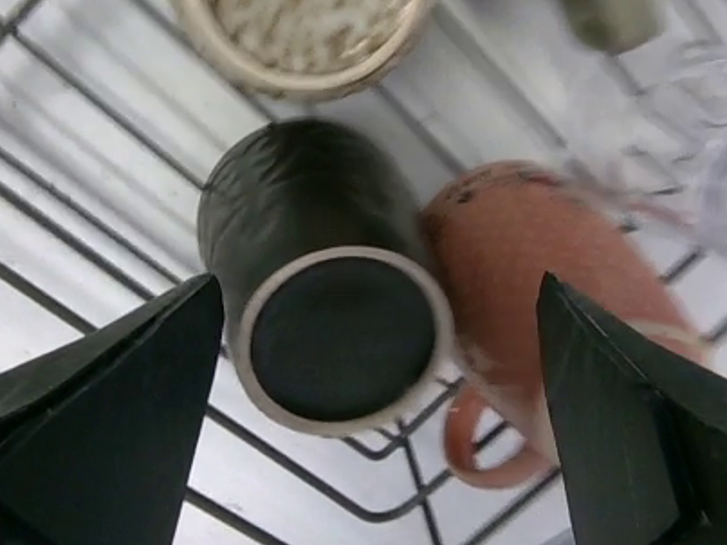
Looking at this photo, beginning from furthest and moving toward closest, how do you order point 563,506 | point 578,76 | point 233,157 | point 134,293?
1. point 563,506
2. point 134,293
3. point 578,76
4. point 233,157

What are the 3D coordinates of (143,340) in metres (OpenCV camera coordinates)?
(-0.033, 0.010, 0.110)

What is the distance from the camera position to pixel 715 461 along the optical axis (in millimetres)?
63

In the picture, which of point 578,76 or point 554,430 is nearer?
point 554,430

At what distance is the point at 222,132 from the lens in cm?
23.7

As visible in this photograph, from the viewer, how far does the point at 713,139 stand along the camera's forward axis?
0.181m

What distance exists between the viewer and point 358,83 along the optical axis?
6.99 inches

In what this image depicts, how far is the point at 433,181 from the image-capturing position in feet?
0.825

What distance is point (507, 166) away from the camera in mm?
228

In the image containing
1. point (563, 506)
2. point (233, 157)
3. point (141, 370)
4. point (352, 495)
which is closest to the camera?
point (141, 370)

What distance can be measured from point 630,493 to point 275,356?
0.092m

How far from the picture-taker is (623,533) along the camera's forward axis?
9.1cm

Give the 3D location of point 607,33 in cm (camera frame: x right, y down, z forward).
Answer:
(6.4, -6.3, 17.8)

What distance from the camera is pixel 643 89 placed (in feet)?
0.732

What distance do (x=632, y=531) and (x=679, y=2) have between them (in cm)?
21.2

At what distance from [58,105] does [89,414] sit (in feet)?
0.540

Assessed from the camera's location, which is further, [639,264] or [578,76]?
[578,76]

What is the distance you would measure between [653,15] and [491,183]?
0.069 m

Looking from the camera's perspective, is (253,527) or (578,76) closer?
(578,76)

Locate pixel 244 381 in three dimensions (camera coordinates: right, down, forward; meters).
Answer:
(-0.027, 0.024, 0.164)

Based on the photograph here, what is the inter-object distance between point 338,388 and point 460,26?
13.1cm

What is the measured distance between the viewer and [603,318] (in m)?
0.114

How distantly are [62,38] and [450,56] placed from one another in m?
0.124
